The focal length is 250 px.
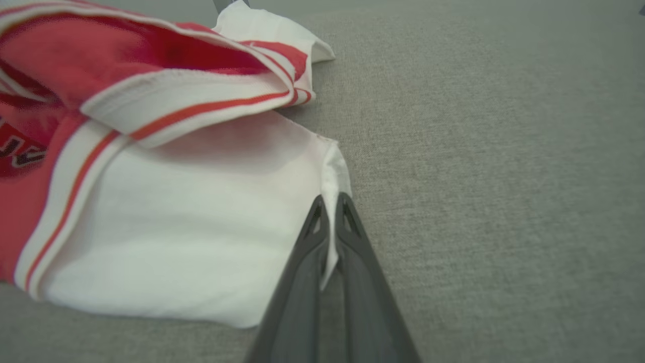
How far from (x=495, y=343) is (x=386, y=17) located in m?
0.259

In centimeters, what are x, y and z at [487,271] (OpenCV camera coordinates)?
(5.8, 3.3, 8.6)

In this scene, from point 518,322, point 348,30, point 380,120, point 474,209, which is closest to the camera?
point 518,322

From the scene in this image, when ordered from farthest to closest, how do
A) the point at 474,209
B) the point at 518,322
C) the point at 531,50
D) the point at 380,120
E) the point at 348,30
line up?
the point at 348,30 > the point at 531,50 > the point at 380,120 > the point at 474,209 > the point at 518,322

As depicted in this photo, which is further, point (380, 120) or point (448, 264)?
point (380, 120)

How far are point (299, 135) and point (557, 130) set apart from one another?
12.9cm

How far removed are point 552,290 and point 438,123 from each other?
0.085 m

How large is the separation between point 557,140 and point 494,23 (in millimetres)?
141

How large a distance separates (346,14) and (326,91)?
15.0 centimetres

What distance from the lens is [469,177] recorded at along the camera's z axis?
109mm

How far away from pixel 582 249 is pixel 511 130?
61 mm

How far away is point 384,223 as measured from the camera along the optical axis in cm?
10.1

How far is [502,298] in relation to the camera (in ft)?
0.266

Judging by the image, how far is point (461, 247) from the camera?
0.301 feet

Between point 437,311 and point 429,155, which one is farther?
point 429,155

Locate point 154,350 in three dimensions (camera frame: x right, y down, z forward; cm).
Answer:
(-5.8, 6.0, 8.4)

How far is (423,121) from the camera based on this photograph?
0.132 m

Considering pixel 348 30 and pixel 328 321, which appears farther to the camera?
pixel 348 30

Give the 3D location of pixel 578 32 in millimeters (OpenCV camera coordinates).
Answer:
(200, -114, 181)

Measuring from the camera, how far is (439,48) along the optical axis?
18.0 centimetres

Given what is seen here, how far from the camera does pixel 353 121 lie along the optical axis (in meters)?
0.138

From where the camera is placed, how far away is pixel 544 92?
13.8 centimetres

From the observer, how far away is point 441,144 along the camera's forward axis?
121 mm
